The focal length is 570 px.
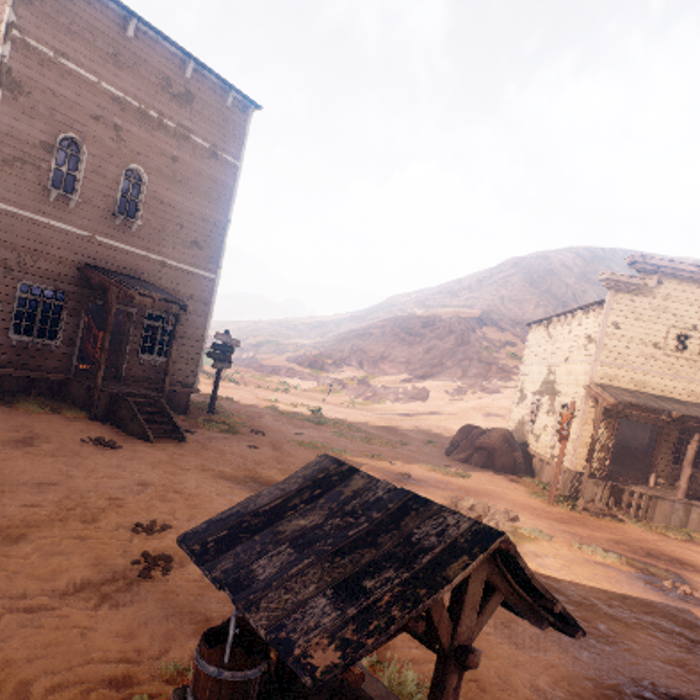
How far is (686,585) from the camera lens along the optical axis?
11.3m

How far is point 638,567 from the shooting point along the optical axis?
12499 mm

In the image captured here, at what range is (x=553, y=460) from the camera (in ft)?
73.2

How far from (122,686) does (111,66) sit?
16.2 metres

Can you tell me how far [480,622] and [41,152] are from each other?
15878 mm

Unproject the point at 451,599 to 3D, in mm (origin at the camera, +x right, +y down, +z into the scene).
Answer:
(482, 1199, 2671)

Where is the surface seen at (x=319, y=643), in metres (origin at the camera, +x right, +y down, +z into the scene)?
(-0.12, 1.19, 2.21)

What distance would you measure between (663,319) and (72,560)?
20634mm

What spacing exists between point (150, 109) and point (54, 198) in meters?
4.14

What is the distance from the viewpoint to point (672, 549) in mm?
15177

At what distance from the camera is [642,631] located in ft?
27.9

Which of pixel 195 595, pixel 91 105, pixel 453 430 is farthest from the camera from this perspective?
pixel 453 430

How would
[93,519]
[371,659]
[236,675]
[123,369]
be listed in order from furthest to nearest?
1. [123,369]
2. [93,519]
3. [371,659]
4. [236,675]

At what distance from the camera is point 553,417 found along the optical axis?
2384cm

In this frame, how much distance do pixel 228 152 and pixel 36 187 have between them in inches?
274

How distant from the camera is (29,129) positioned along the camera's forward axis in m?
14.2

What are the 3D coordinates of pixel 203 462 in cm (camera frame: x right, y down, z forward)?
(-348, 270, 1324)

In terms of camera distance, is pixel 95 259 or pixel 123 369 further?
pixel 123 369

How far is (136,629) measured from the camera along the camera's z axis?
521 centimetres

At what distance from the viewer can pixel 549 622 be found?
2.99m

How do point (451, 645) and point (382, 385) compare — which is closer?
point (451, 645)

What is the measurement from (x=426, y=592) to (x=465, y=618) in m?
0.42

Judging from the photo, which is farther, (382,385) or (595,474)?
(382,385)
